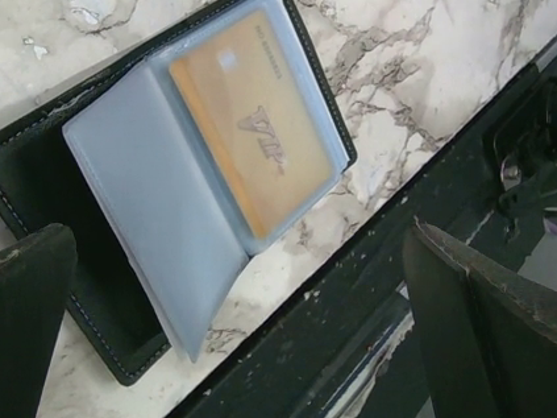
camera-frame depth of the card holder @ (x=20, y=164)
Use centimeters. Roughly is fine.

~19 cm.

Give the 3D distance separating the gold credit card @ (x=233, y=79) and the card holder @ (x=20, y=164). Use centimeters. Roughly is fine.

~9 cm.

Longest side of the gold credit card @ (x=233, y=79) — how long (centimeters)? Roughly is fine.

~9 cm.

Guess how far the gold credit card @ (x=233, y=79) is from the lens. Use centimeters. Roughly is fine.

~24 cm.

